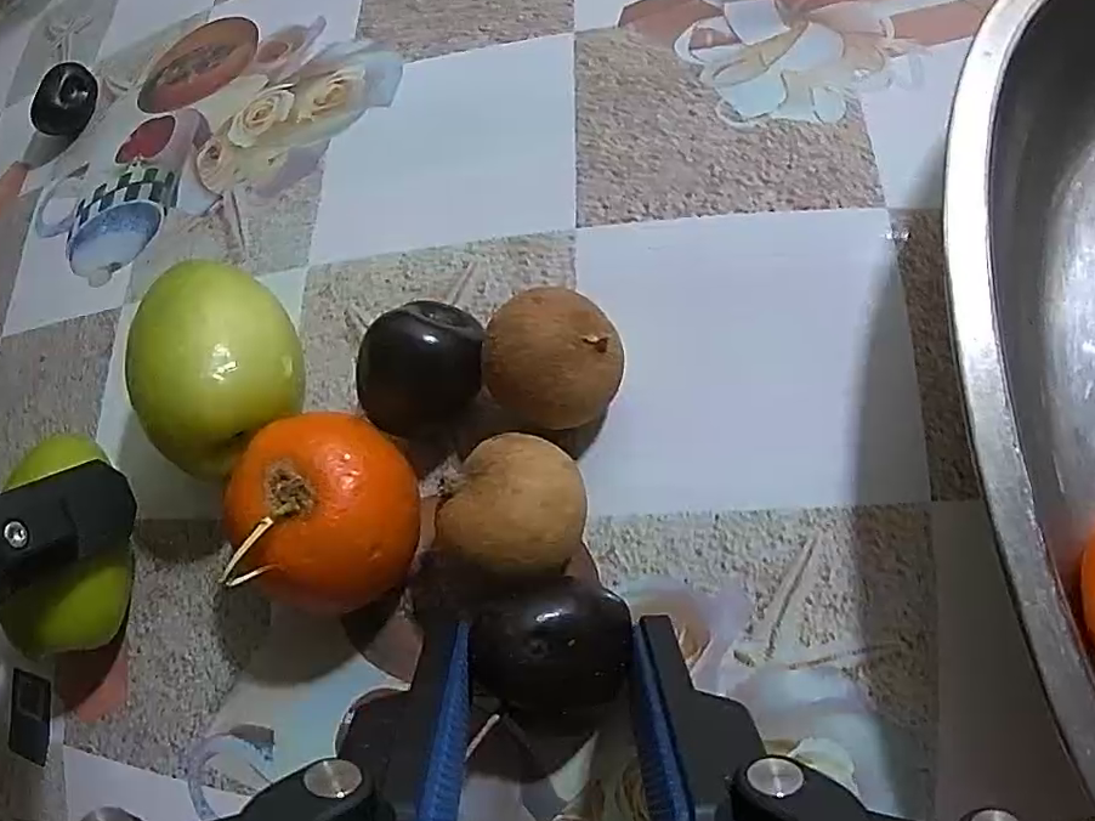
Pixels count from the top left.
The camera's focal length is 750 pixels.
(1) Ignore everything else; how wide is the dark fruit at (420, 361)? Report lengths in metres.
Solution: Around 0.024m across.
(2) Determine the distance from the green fruit at (211, 344) to the dark fruit at (420, 361). Report lengths in metres.
Solution: Roughly 0.042m.
(3) Estimate how far from the lens the green fruit at (211, 344) is. Report lengths in metres.
Solution: Around 0.134m.
